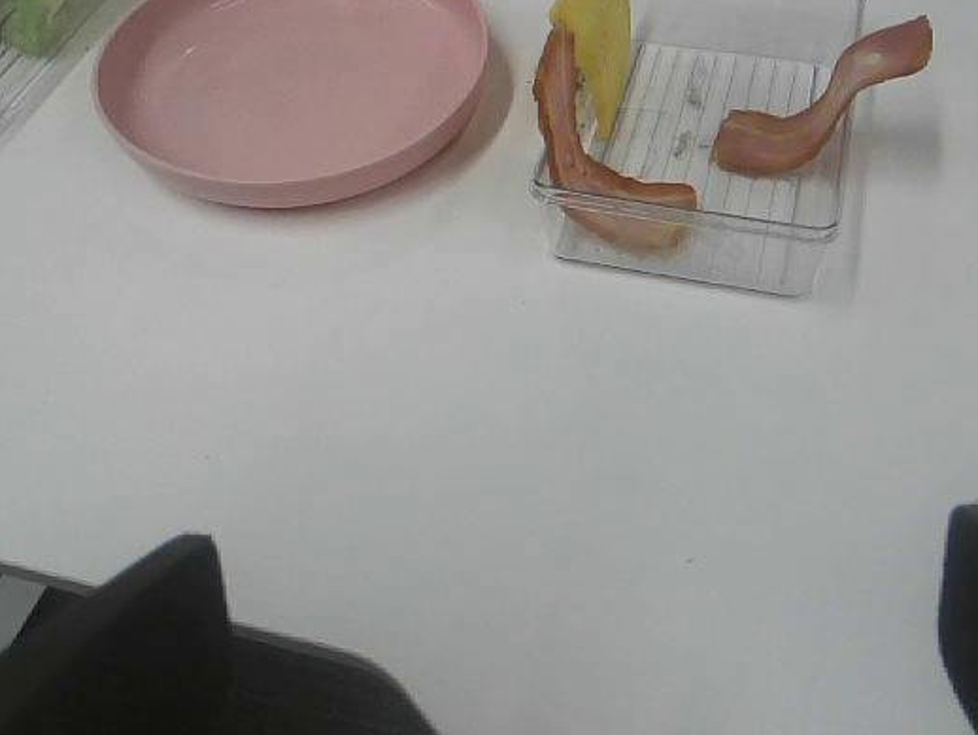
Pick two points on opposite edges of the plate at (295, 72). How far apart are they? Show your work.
Real span ~ 19.4 cm
Edge pixels: (101, 114), (487, 36)
Apparent span = sqrt((487 - 101)**2 + (114 - 36)**2) = 394 px
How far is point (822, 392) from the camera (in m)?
0.390
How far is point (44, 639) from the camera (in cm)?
9.1
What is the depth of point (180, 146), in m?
0.482
